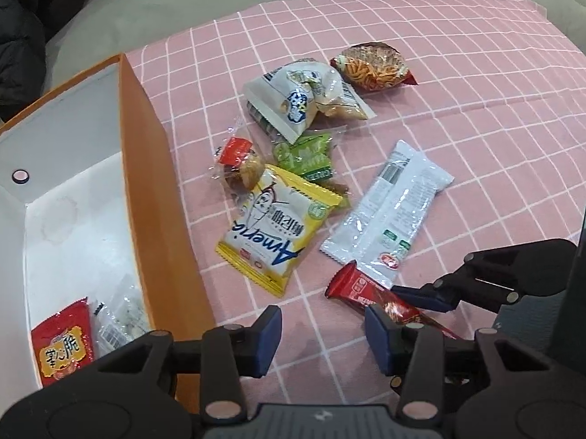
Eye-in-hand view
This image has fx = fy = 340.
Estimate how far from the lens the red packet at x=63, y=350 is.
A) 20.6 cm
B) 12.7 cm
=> A
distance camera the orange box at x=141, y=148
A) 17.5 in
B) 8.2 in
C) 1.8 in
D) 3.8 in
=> B
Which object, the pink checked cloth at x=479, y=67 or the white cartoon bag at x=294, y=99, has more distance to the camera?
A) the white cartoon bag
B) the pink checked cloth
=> B
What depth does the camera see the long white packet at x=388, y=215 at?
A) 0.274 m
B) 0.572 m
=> A
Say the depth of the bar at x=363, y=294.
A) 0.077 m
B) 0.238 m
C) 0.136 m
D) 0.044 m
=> B
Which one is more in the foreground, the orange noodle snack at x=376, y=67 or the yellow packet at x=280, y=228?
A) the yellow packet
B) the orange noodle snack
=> A
